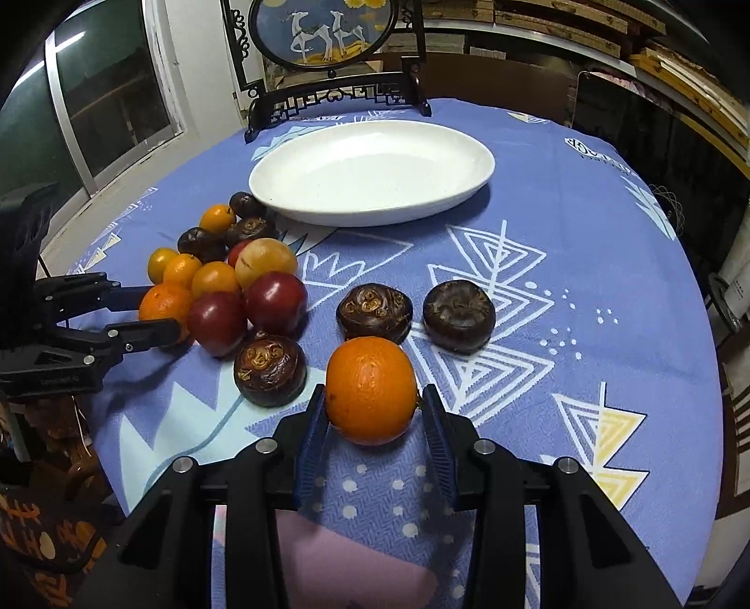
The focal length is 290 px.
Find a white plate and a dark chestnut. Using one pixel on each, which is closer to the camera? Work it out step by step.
White plate: at (371, 172), depth: about 28.8 cm
Dark chestnut: at (457, 309), depth: about 15.0 cm
Depths: 15.0 < 28.8
Closer: dark chestnut
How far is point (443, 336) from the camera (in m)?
0.149
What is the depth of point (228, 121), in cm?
111.1
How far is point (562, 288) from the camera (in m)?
0.177
